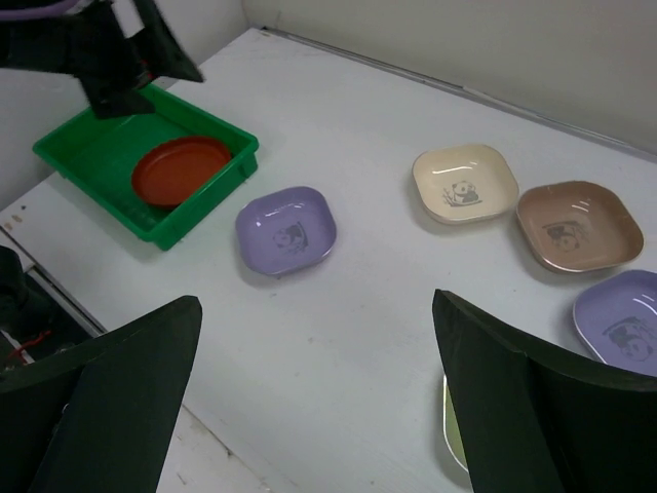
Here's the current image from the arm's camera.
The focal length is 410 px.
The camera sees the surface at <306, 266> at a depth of 59.2 centimeters.
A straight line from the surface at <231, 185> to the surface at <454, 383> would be 60.8 centimeters long.
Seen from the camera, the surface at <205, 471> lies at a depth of 46.1 centimeters.
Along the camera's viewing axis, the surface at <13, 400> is 6.3 centimeters out.
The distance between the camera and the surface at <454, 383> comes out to 12.5 centimeters.
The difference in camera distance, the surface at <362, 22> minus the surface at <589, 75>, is 19.2 centimeters.
